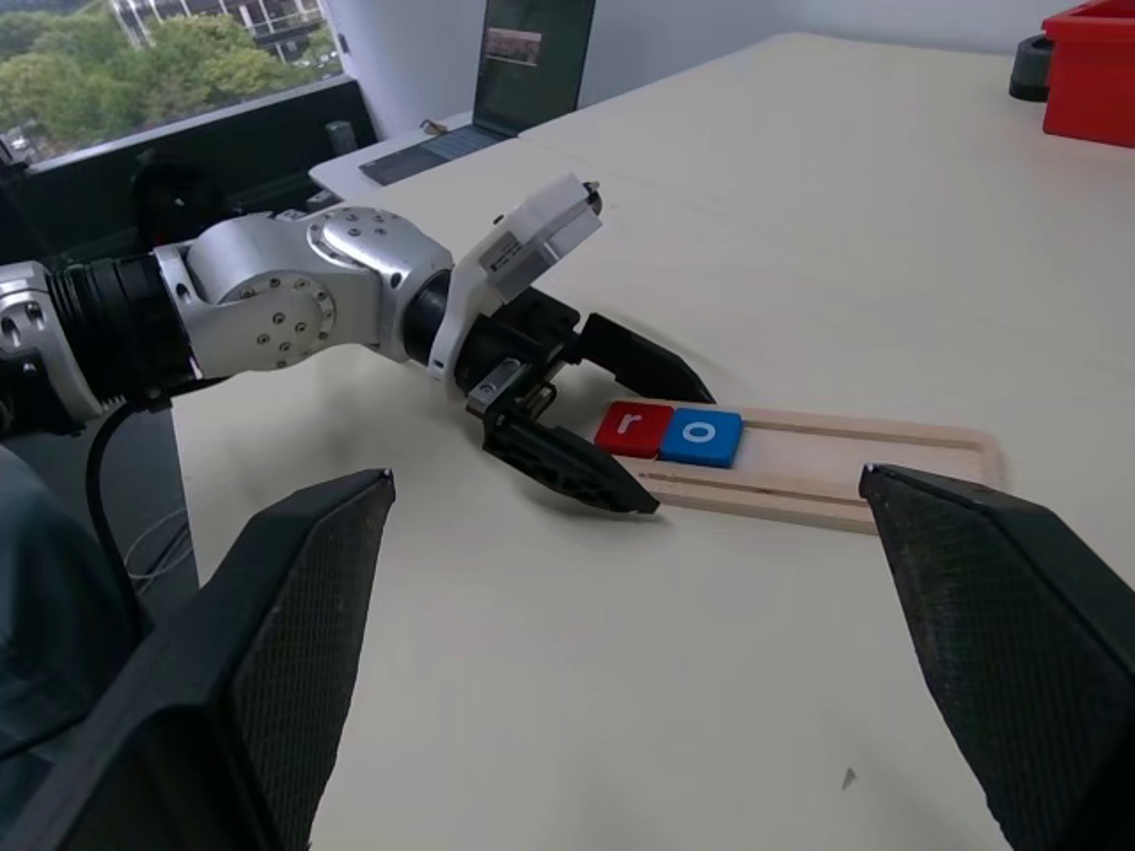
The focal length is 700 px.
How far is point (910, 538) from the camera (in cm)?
9.2
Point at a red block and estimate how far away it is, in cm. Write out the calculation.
Pixel: (632, 429)
Edge pixels: (601, 423), (662, 434)
Size in the image = √((662 − 601)² + (434 − 423)²) = 62 px
Physical size ≈ 2.9 cm
Depth = focal length × physical size / size in the image = 700 × 2.9 / 62 = 32.7 cm
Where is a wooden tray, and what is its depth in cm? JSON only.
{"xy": [802, 461], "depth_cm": 29.2}
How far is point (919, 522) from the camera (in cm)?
8.9
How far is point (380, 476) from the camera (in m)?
0.099
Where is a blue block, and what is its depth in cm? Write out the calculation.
Pixel: (703, 438)
Edge pixels: (666, 432), (738, 441)
Size in the image = √((738 − 666)² + (441 − 432)²) = 73 px
Physical size ≈ 3.1 cm
Depth = focal length × physical size / size in the image = 700 × 3.1 / 73 = 29.7 cm
